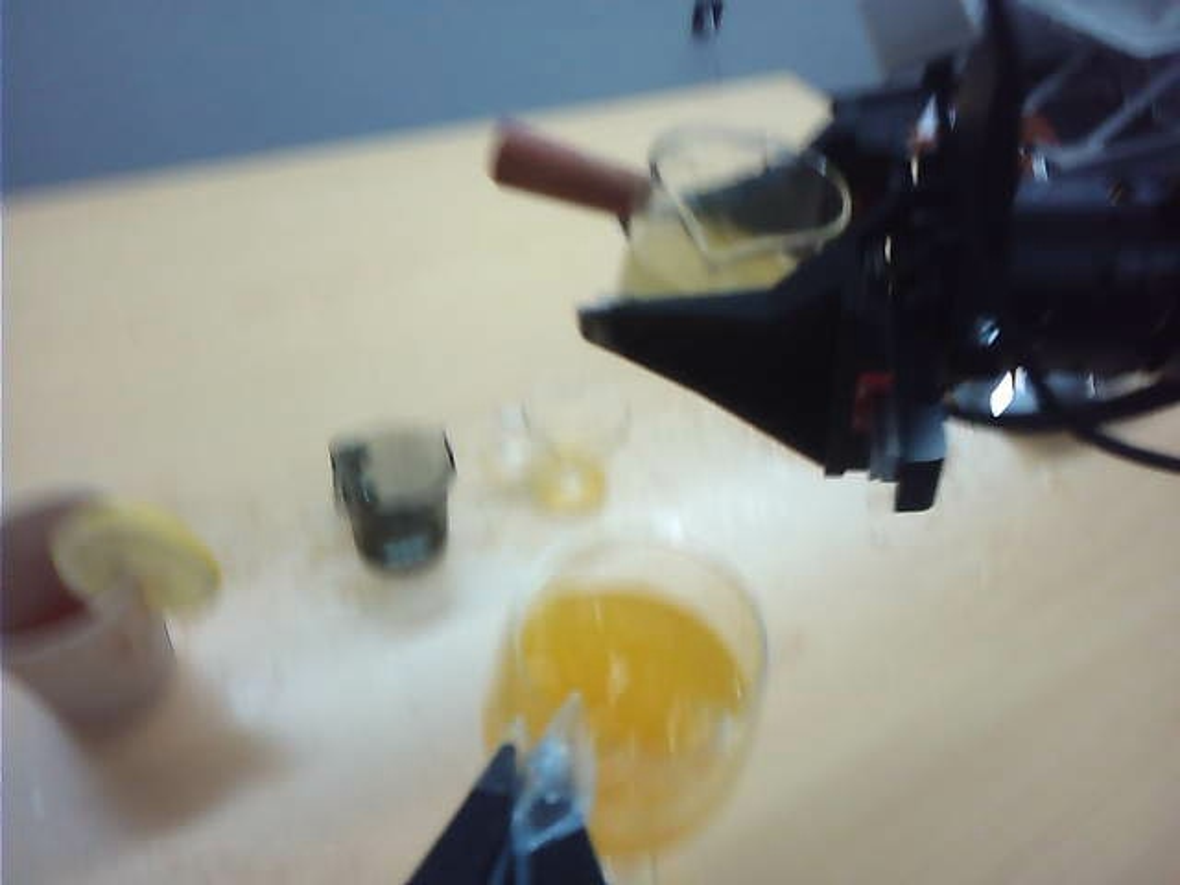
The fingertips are 28.5 cm off the table.
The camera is 38.1 cm above the table.
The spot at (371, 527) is 3.7 cm above the table.
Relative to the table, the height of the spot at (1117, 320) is 26.0 cm.
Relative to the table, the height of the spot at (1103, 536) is 0.0 cm.
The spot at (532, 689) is 18.4 cm above the table.
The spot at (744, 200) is 25.7 cm above the table.
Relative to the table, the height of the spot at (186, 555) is 10.5 cm.
